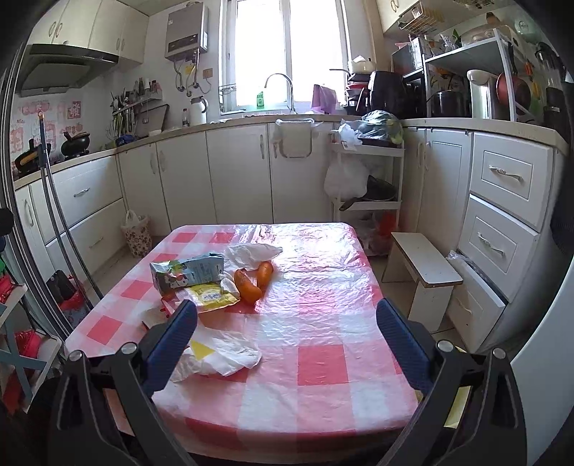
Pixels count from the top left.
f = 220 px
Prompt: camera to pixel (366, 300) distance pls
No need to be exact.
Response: 12 in

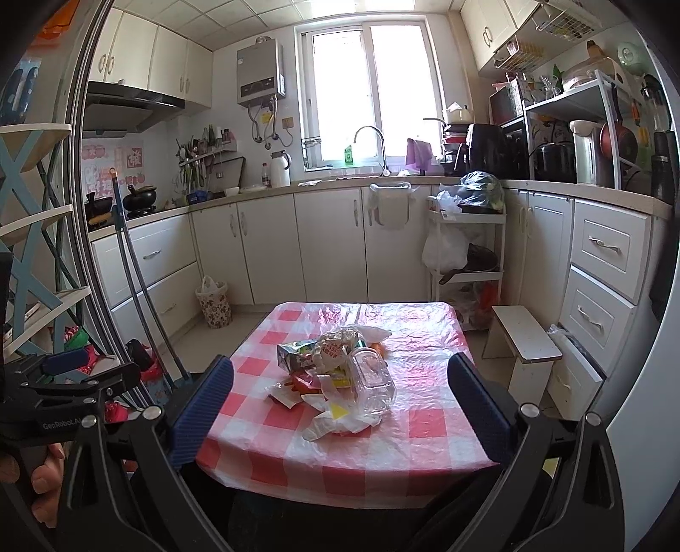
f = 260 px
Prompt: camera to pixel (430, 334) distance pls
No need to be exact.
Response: 22 in

